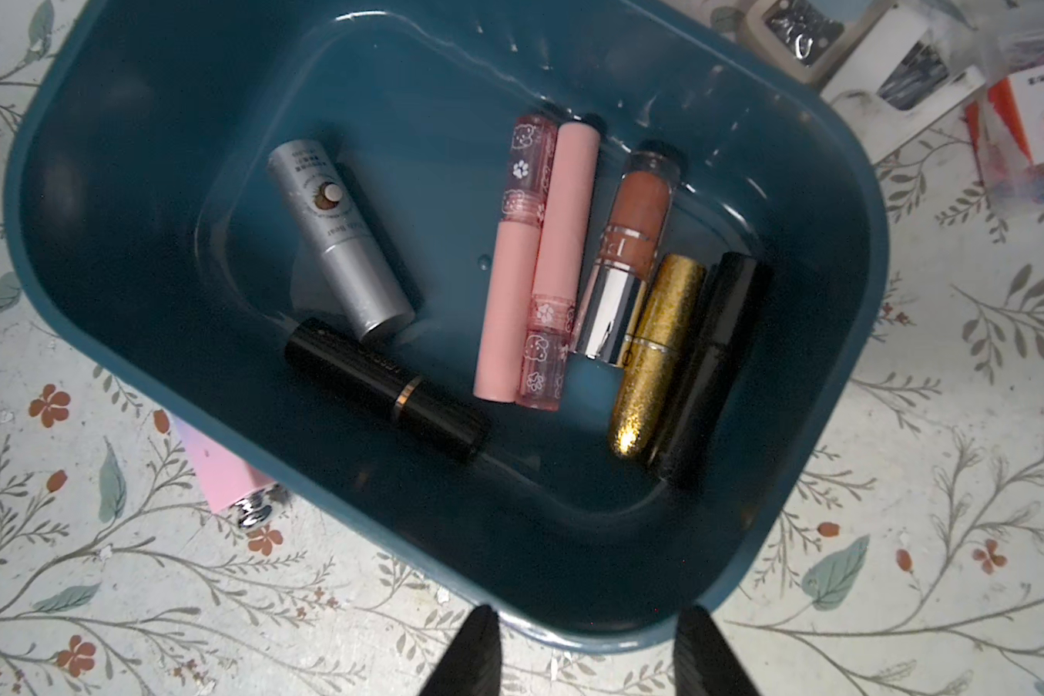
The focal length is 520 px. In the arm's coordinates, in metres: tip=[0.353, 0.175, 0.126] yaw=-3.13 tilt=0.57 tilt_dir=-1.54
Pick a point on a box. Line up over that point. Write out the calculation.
Box: at (117, 129)
Where the gripper would land: (604, 512)
Gap right in the picture ≈ -0.163 m
Gap up in the picture ≈ 0.124 m
Picture right, in the arm's axes = (cos(yaw), sin(yaw)) = (cos(-3.13), sin(-3.13)) = (-1.000, -0.012)
Picture up, in the arm's axes = (-sin(yaw), cos(yaw)) = (0.012, -1.000)
Move = gap right * picture right + gap up * picture up = -0.163 * (-1.000, -0.012) + 0.124 * (0.012, -1.000) = (0.164, -0.122) m
Target = tip + move = (0.353, 0.175) + (0.164, -0.122) = (0.517, 0.053) m
Length of the move = sqrt(0.164^2 + (-0.122)^2) = 0.204 m
Already lined up (within 0.02 m)? 0.204 >= 0.02, so no
